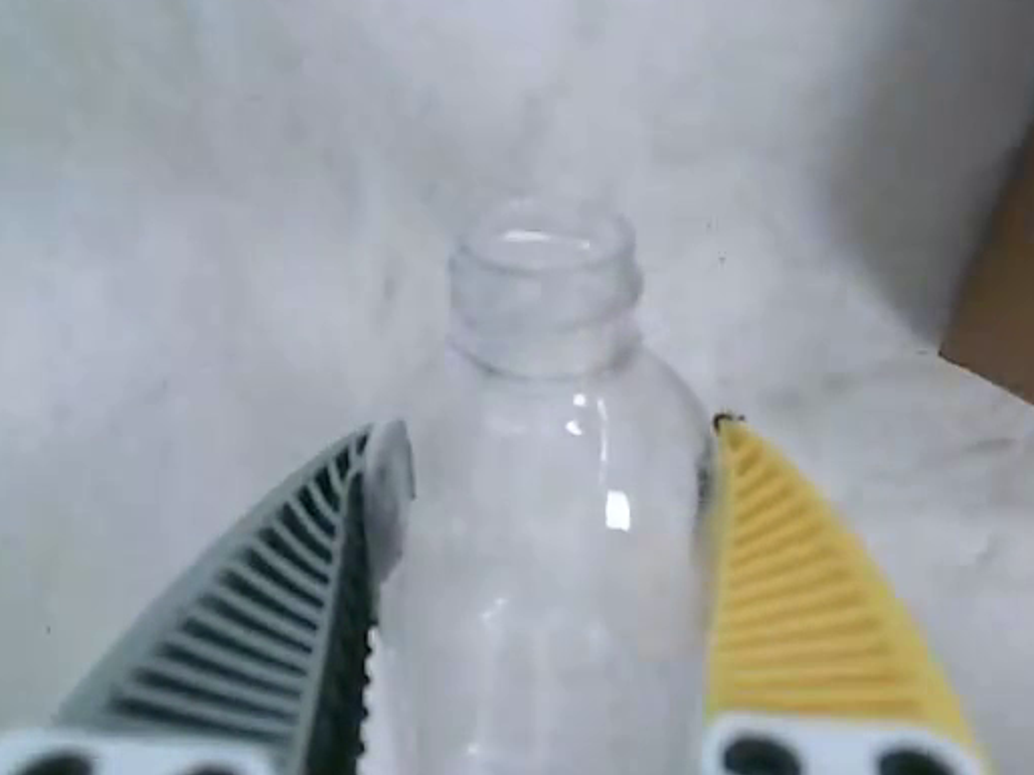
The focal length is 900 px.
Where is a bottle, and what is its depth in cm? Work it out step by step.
Pixel: (546, 590)
Edges: (413, 492), (713, 499)
Size in pixels = √((713 - 413)² + (499 - 492)²) = 300 px
Physical size ≈ 3.6 cm
Depth = focal length · physical size / size in pixels = 900 · 3.6 / 300 = 10.8 cm
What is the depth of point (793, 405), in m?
0.185
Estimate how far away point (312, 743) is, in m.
0.077
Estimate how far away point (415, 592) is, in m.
0.109
